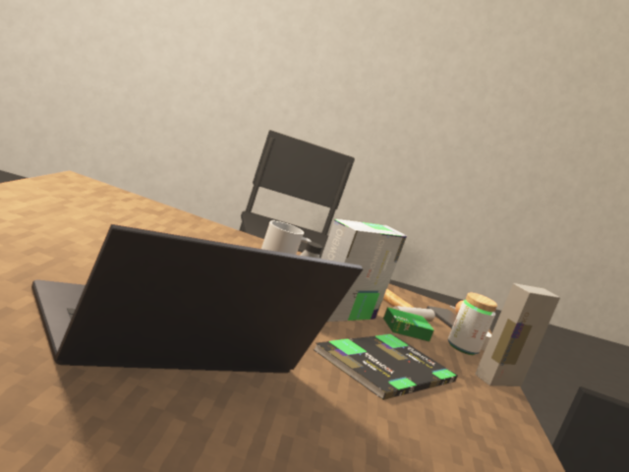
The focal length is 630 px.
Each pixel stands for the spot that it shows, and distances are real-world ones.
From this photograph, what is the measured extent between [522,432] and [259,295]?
50.7 cm

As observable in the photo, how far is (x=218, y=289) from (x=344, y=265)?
0.164m

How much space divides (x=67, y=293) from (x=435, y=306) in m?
0.921

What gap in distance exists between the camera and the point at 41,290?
885mm

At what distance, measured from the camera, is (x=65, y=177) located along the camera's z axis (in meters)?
1.552

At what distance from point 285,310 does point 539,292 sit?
1.770 feet

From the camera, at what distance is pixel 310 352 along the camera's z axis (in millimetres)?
1018

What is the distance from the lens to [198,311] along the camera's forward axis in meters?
0.763

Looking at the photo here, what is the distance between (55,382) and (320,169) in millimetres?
2295

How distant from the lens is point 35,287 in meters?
0.890

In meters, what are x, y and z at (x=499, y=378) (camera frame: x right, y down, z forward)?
(0.339, 0.260, 1.148)

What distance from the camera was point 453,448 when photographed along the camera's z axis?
862mm

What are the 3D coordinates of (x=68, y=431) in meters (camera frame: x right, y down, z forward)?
(-0.244, 0.193, 0.631)

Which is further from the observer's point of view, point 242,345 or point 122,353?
point 242,345

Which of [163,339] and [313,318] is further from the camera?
[313,318]

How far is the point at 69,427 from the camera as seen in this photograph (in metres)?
0.638

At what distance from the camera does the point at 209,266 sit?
722 mm

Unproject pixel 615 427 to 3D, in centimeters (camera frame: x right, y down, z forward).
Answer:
(110.6, 70.2, 229.1)

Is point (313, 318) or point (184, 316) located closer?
point (184, 316)

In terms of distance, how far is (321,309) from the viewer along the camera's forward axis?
2.776 ft

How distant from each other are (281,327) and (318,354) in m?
0.199
